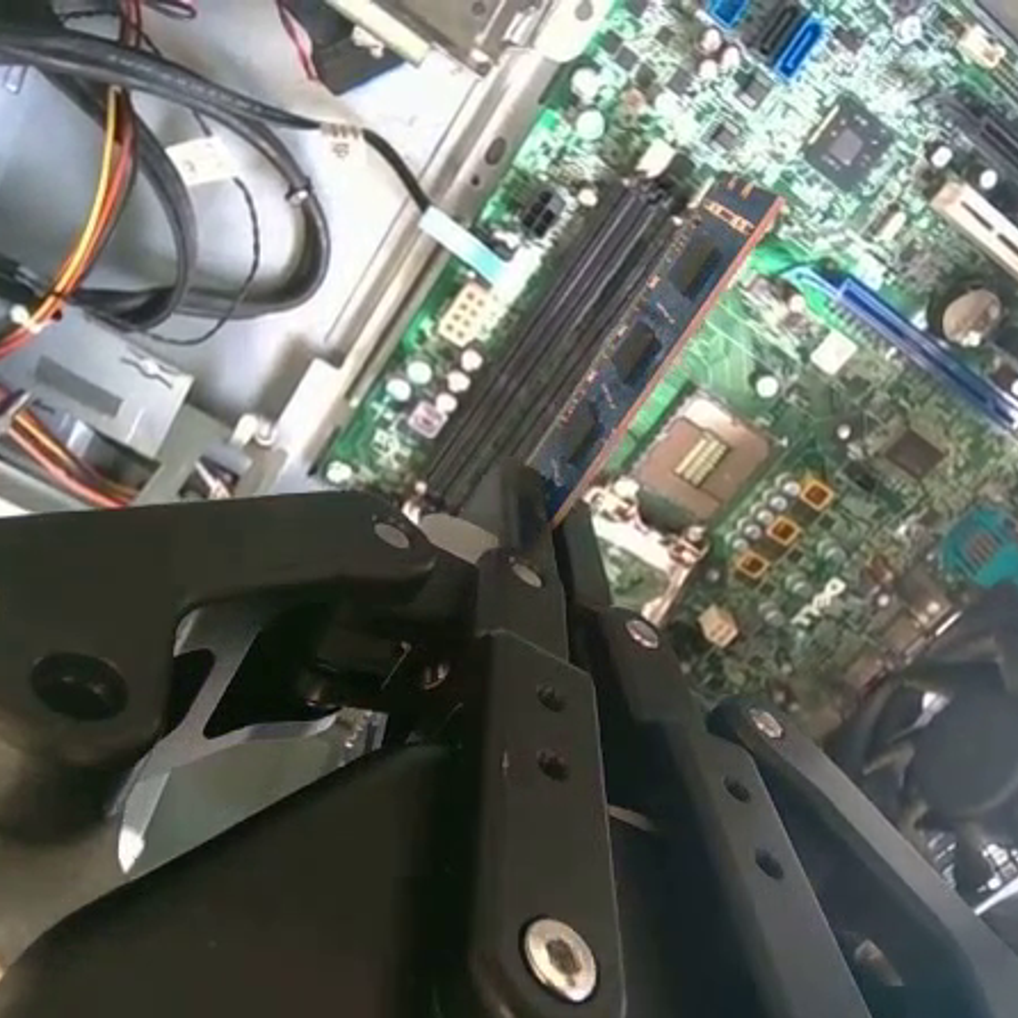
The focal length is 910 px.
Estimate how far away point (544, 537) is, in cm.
13.4
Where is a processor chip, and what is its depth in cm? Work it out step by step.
Location: (852, 138)
Endpoints: (824, 124), (875, 166)
Apparent span = √((875 - 824)² + (166 - 124)²) = 66 px
Physical span ≈ 2.2 cm
Depth = focal length · physical span / apparent span = 910 · 2.2 / 66 = 30.3 cm
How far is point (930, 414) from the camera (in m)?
0.335
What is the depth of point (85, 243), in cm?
25.2
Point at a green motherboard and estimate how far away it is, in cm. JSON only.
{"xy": [806, 496], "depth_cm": 34.3}
